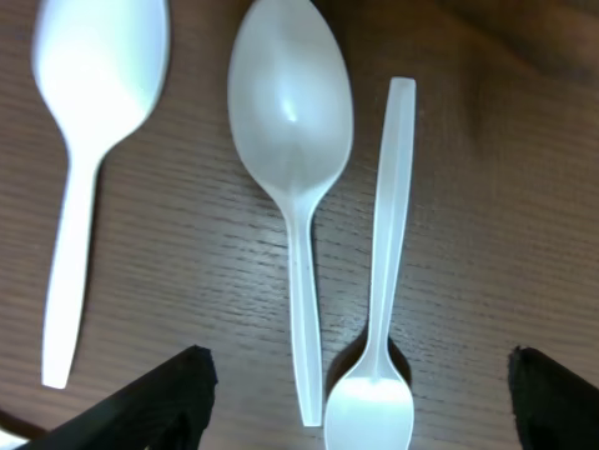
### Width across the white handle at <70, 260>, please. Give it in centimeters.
About 1.2 cm.

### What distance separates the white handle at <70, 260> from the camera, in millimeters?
About 149 mm.

